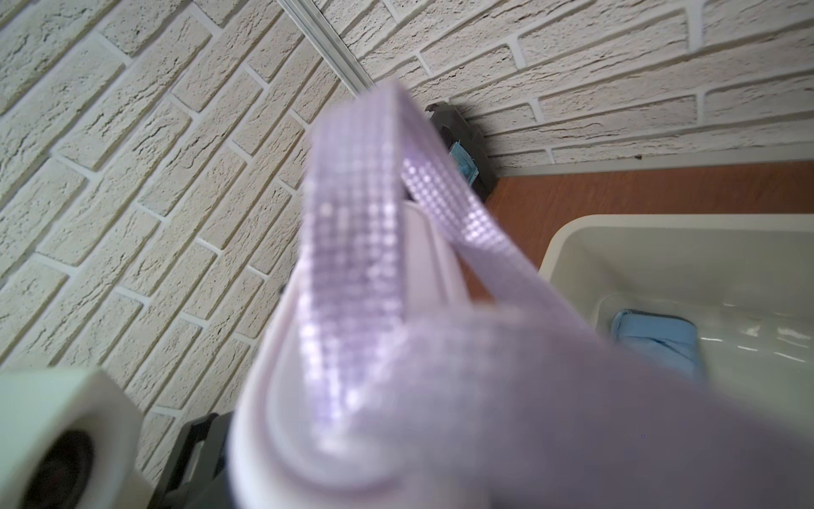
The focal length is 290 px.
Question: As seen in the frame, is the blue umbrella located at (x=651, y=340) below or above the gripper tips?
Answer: above

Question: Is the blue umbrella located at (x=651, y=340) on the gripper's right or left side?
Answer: right

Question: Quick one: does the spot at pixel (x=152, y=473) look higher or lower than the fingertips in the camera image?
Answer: lower

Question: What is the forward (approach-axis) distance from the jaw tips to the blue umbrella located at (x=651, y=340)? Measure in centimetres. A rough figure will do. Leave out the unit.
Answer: 14

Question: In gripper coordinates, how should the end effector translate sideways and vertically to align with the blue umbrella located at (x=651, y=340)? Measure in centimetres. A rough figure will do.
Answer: right: 24 / down: 10

